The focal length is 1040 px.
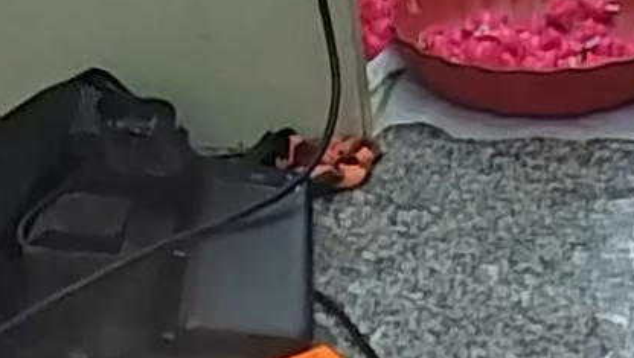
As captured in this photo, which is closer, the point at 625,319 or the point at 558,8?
the point at 625,319

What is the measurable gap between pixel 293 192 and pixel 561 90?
8.91 inches

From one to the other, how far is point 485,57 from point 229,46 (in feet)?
0.806

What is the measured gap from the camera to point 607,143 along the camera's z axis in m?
0.729

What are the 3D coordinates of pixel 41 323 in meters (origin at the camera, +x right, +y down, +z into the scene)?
(-0.149, 0.079, 0.578)

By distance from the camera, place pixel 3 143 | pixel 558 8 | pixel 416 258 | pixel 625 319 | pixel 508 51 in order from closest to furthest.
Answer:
pixel 625 319, pixel 416 258, pixel 3 143, pixel 508 51, pixel 558 8

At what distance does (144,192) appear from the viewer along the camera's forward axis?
0.630 metres

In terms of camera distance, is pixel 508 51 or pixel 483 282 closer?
pixel 483 282

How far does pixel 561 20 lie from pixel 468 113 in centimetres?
17.4

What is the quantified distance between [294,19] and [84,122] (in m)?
0.246

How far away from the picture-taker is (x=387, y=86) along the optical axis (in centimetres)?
81.8

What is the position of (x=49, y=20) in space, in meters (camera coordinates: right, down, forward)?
(-0.223, -0.133, 0.887)

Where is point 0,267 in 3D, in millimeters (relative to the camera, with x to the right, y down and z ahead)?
(-176, 49, 596)

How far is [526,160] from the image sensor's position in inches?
28.46

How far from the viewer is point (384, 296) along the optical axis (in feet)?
2.003

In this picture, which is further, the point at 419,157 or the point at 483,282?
the point at 419,157

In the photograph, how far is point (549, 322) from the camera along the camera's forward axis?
1.876 ft

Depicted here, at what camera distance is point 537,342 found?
0.558m

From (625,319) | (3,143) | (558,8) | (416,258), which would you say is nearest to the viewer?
(625,319)

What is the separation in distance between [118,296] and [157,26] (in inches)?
14.44

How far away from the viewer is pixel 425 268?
629 mm

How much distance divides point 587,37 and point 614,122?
0.112 m

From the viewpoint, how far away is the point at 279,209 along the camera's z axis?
0.631 metres
